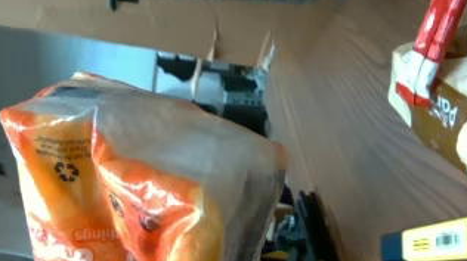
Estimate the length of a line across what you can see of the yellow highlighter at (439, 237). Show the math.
Real size: about 2.6 cm
Endpoints: (438, 222), (441, 260)
Apparent size = sqrt((441 - 438)^2 + (260 - 222)^2) = 38 px
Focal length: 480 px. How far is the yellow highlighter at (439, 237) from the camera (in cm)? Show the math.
Distance from the camera = focal length * real size / apparent size = 480 * 2.6 / 38 = 32.8 cm
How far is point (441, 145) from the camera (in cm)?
32.6
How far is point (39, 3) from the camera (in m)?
0.904
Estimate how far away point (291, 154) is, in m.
0.742
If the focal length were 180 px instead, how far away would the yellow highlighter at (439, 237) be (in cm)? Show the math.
Distance from the camera = focal length * real size / apparent size = 180 * 2.6 / 38 = 12.3 cm
